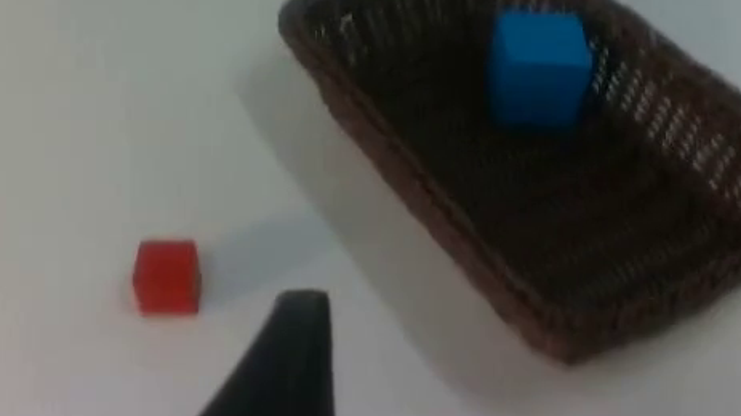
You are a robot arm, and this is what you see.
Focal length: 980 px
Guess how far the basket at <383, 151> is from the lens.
approx. 50.2 centimetres

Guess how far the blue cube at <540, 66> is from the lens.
approx. 55.7 centimetres

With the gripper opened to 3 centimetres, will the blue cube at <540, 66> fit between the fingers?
no

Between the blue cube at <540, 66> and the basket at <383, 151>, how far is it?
approx. 11.5 centimetres

